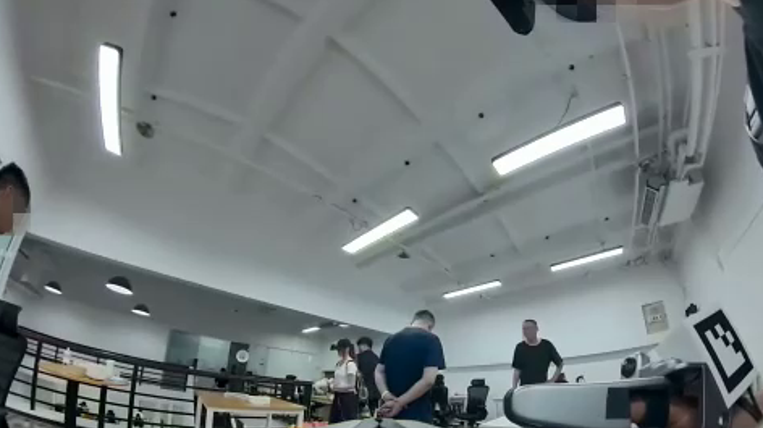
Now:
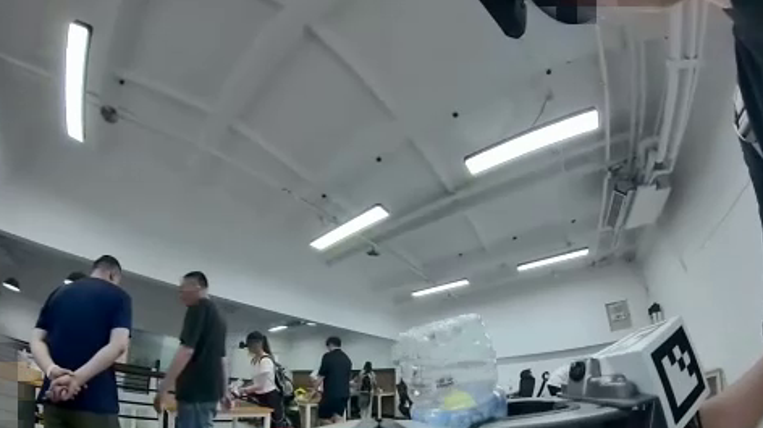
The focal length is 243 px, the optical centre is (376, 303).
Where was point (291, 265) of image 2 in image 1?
[324, 268]
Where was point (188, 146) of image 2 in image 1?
[222, 157]
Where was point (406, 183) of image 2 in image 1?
[435, 185]
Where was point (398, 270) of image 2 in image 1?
[429, 272]
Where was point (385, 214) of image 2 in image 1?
[415, 216]
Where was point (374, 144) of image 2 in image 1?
[401, 148]
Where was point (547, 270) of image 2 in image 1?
[580, 270]
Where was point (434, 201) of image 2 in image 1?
[463, 202]
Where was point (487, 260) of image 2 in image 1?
[519, 261]
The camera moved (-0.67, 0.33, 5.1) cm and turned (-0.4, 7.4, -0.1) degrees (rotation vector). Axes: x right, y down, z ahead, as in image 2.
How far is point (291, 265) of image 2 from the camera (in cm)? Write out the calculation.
Same point in image 1: (324, 268)
Lens distortion: small
Without the rotation = (324, 268) rotated by (0.4, -7.4, 0.1) degrees = (290, 265)
Disparity in x = 290 - 291 = -1 px, too small to triangulate
Depth by eye ≈ 411.8 cm
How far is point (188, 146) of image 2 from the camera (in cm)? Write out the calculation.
Same point in image 1: (222, 157)
Lens distortion: too large to triangulate
Depth by eye ≈ 228.7 cm
